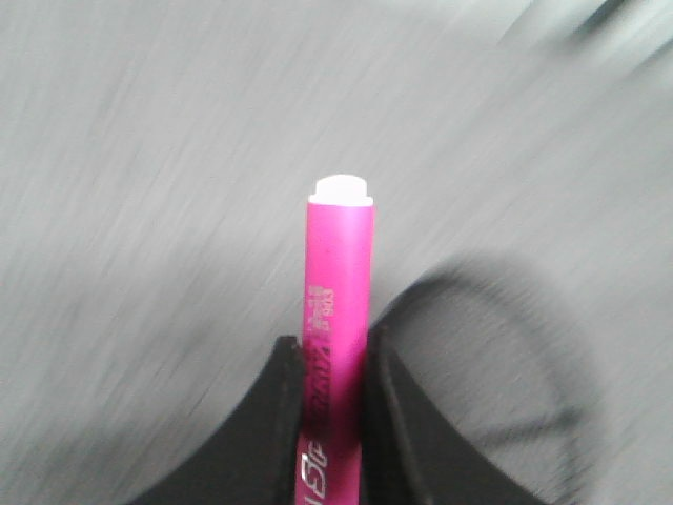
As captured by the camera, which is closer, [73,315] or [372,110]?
[73,315]

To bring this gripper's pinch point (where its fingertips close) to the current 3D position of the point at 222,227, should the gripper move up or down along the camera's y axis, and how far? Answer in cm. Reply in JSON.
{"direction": "up", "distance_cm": 3.5}

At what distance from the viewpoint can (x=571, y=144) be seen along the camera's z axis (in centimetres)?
44.7

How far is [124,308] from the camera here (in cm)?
23.1

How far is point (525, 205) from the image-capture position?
1.264ft

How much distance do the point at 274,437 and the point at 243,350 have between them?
175 millimetres

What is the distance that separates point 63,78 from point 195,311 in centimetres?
13.9

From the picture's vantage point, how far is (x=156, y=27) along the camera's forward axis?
0.306 meters

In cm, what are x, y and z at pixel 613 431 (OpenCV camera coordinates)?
(16.9, 12.2, 32.0)

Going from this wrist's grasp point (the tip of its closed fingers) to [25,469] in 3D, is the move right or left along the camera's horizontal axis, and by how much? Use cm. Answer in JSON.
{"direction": "left", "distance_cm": 11.3}

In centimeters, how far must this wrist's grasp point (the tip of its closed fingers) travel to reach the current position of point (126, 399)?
13.5

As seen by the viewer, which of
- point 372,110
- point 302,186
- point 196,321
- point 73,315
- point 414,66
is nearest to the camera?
point 73,315

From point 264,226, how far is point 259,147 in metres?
0.052

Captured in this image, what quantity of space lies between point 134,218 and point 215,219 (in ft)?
0.128

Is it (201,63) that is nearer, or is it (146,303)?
(146,303)

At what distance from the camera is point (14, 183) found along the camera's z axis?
0.769 feet

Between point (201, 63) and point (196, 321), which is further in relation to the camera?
point (201, 63)

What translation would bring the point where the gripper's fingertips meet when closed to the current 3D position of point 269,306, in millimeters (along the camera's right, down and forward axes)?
(-34, 5, 145)

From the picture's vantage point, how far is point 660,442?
1.093 feet

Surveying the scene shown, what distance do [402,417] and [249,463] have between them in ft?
0.084

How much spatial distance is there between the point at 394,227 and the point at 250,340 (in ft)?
0.394

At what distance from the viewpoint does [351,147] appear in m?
0.337

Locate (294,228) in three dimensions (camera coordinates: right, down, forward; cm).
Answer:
(-2.4, -0.2, 28.9)

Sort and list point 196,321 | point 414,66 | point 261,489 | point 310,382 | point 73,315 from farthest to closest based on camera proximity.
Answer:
point 414,66 → point 196,321 → point 73,315 → point 310,382 → point 261,489

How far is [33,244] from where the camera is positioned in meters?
0.227

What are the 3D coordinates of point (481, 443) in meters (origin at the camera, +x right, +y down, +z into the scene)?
(0.077, 0.114, 0.281)

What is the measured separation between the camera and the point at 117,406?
212 millimetres
